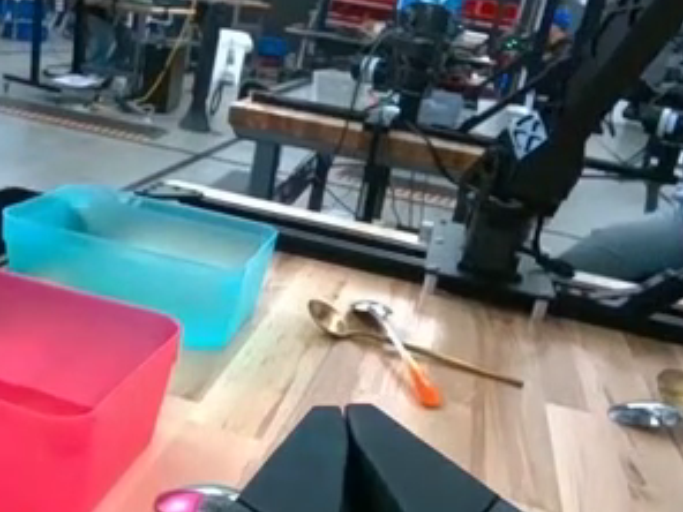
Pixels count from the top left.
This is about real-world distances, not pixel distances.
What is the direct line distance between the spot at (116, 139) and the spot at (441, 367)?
Measured point to point, the spot at (116, 139) and the spot at (441, 367) are 4604 millimeters apart.
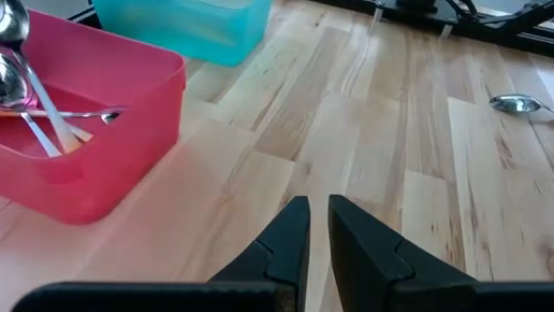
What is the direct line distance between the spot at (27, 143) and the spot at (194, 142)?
Measured point to point, the spot at (27, 143) and the spot at (194, 142) are 119 millimeters apart.
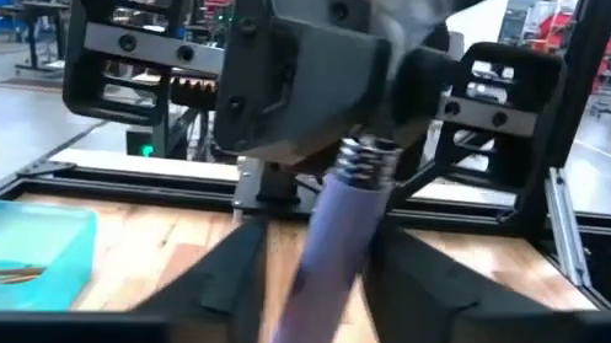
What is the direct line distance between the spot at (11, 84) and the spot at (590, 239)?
Measured point to point, the spot at (11, 84) and the spot at (590, 239) are 5627 millimeters apart.
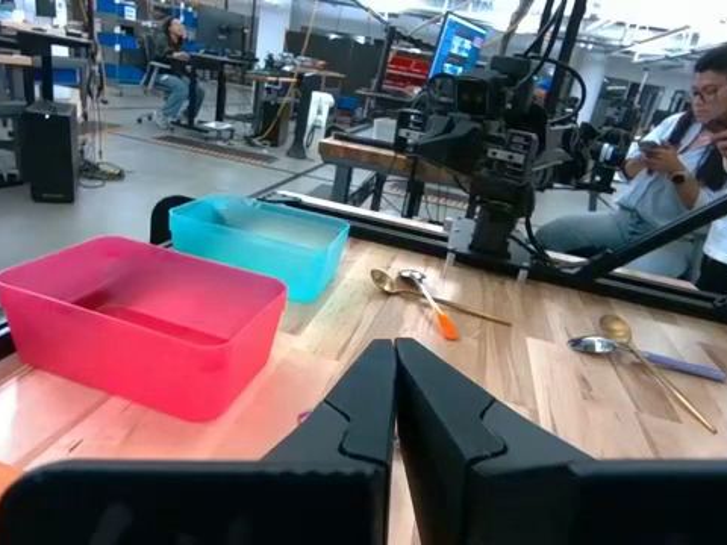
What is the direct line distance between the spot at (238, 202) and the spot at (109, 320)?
Measured point to point, the spot at (238, 202) and the spot at (109, 320) are 352 millimeters apart.
